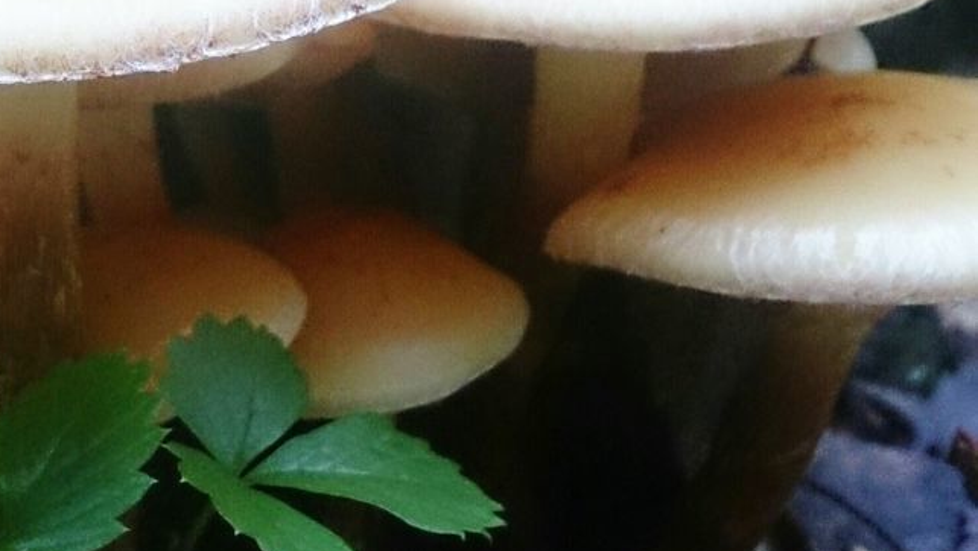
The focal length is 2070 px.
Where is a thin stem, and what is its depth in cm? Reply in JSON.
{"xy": [25, 222], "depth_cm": 17.2}
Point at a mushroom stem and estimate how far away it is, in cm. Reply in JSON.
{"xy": [743, 475], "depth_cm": 20.4}
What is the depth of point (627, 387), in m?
0.222
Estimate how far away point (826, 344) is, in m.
0.199
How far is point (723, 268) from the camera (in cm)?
16.6
